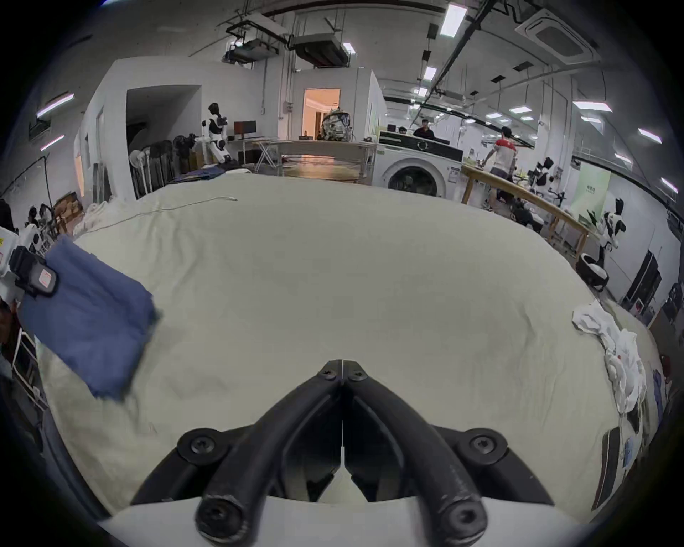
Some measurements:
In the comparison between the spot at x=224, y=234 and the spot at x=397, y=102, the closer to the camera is the spot at x=224, y=234.
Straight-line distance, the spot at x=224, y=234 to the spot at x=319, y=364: 1 ft.
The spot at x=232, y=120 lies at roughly 12 ft from the camera.
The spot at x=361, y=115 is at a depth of 15 ft.
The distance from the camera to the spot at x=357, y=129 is 16 ft.
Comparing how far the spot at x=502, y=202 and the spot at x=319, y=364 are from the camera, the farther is the spot at x=502, y=202.
